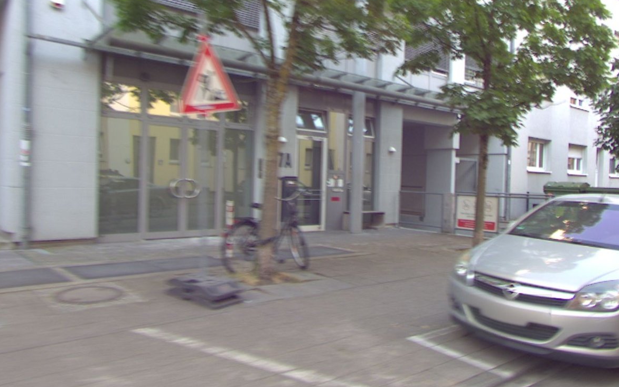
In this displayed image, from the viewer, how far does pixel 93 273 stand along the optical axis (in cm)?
674

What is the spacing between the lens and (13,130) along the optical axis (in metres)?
8.66

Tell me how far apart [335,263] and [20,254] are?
4797mm

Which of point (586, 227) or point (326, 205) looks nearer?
point (586, 227)

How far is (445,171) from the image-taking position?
56.6 feet

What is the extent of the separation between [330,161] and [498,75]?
22.5ft

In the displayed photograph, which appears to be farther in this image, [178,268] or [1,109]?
[1,109]

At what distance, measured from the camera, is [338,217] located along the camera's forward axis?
13528 mm

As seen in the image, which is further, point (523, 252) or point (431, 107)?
point (431, 107)

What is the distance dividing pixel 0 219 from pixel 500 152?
16.1m

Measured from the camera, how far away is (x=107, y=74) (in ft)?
30.7

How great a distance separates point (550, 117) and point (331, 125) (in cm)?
1034

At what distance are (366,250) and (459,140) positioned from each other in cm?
881

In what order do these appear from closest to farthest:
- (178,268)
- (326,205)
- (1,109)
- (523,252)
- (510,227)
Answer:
(523,252)
(510,227)
(178,268)
(1,109)
(326,205)

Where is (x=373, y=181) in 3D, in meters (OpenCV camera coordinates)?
(1.77, -0.31, 14.38)

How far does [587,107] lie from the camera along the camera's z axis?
23.3 m

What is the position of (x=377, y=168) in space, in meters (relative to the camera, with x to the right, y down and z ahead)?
(1.85, -0.65, 14.35)

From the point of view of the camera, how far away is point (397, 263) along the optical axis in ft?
27.4

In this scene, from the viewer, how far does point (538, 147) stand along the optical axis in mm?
20950

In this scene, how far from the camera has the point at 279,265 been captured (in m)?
7.66

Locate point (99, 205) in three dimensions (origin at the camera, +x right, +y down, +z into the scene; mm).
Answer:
(-3936, 205, 9786)

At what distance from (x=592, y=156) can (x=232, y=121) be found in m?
19.0

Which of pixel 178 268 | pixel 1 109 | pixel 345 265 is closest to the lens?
pixel 178 268
